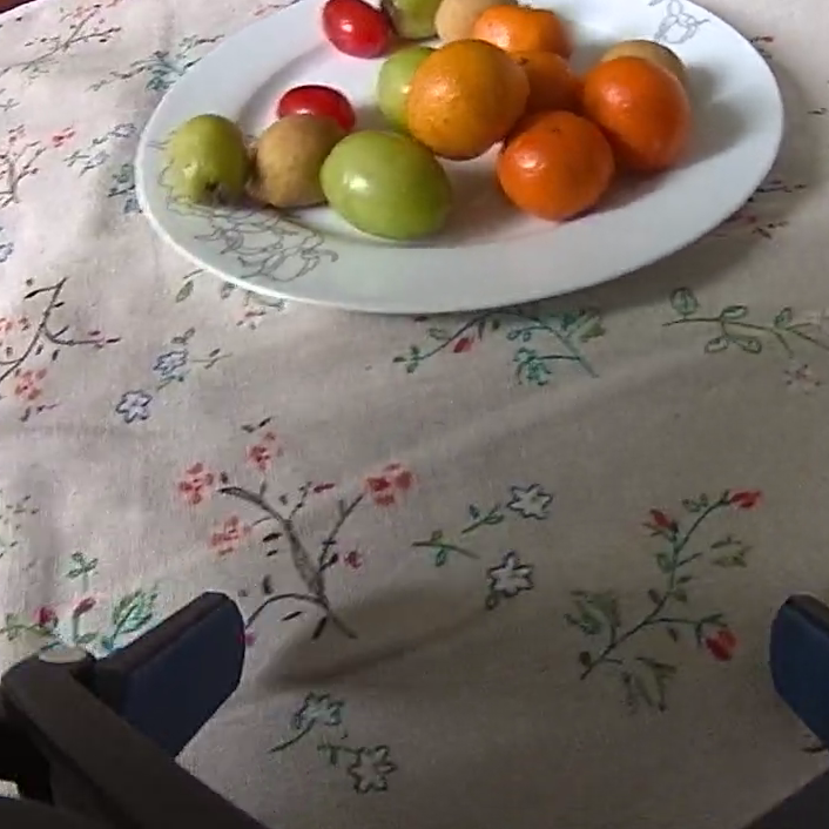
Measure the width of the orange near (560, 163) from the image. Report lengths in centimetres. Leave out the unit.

2.7

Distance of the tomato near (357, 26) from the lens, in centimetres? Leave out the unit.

29.3

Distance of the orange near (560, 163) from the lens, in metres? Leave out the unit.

0.219

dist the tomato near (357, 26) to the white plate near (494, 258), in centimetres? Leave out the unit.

13.4

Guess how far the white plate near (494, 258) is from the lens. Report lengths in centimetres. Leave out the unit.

21.9

